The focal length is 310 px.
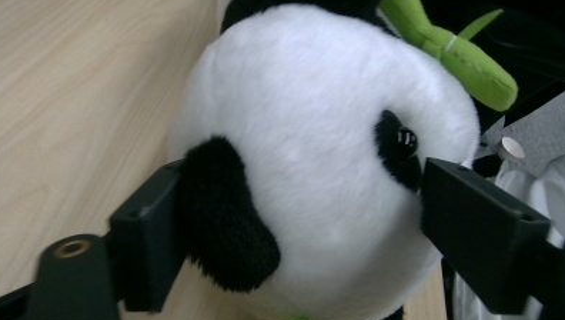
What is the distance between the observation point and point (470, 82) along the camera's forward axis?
144mm

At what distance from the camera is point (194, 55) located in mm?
240

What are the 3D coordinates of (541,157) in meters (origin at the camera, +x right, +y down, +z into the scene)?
(1.252, -0.011, 1.484)

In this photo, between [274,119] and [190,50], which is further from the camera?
[190,50]

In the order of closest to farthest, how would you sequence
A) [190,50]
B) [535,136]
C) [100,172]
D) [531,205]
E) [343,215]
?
1. [343,215]
2. [100,172]
3. [190,50]
4. [531,205]
5. [535,136]

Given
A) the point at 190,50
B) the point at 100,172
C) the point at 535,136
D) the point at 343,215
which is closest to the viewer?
the point at 343,215

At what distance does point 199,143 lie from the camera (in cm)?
9.3

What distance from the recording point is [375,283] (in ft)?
0.377

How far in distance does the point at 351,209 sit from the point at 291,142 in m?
0.031

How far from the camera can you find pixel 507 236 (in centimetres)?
6.7

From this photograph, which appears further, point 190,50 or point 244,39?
point 190,50

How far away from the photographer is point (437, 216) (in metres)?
0.089

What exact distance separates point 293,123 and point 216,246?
46 mm

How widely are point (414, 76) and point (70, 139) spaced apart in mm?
182

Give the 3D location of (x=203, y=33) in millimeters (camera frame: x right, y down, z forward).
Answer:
(-66, -105, 256)

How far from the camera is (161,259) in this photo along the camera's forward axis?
0.245 feet

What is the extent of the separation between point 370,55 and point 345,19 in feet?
0.062

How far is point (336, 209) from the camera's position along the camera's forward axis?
10.6cm

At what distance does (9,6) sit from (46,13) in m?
0.022

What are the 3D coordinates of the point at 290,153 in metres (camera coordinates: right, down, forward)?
(0.003, -0.002, 0.104)

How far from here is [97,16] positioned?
23.2cm

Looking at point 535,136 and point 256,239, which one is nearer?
point 256,239

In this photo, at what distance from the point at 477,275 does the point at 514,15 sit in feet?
1.463
